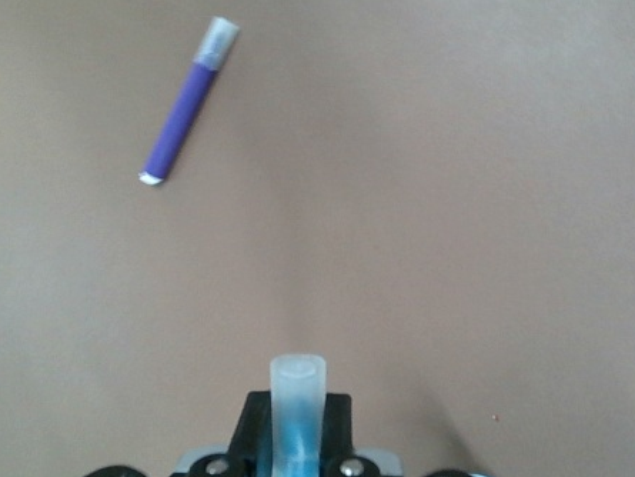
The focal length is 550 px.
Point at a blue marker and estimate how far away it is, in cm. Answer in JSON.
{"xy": [223, 32], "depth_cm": 39.0}
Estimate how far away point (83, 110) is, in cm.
45.1
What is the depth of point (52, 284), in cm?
46.9
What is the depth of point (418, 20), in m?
0.345
